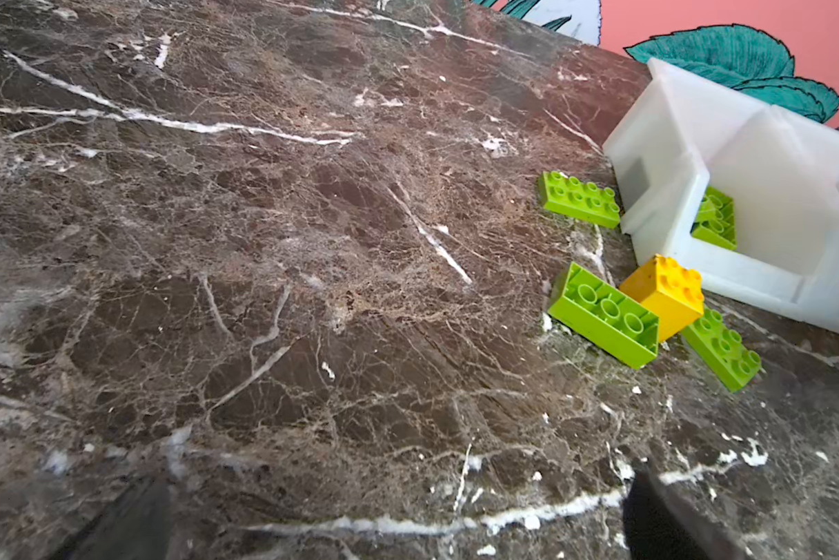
Measured from the fingertips, the bins at (747,270) is 34 centimetres away.
